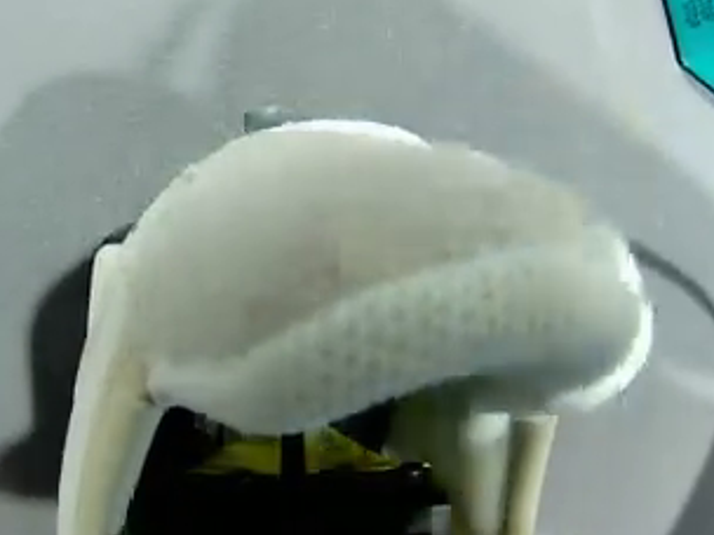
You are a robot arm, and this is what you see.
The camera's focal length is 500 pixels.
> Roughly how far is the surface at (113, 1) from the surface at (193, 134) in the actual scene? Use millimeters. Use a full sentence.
The surface at (113, 1) and the surface at (193, 134) sit about 56 mm from each other.
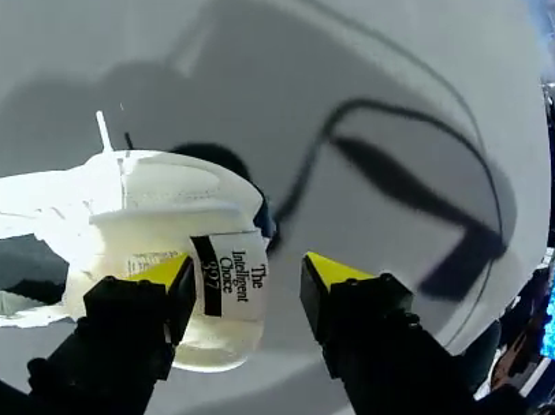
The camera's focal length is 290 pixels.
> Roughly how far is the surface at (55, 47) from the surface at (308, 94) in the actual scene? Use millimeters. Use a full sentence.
The surface at (55, 47) and the surface at (308, 94) sit about 200 mm from each other.
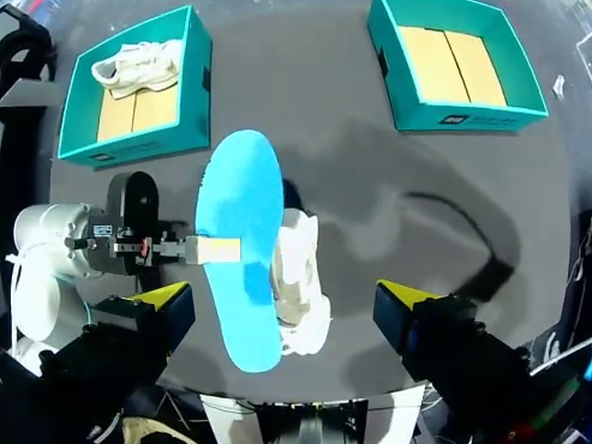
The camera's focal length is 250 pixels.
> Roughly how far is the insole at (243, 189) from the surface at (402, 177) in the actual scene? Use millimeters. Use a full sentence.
The insole at (243, 189) and the surface at (402, 177) sit about 360 mm from each other.
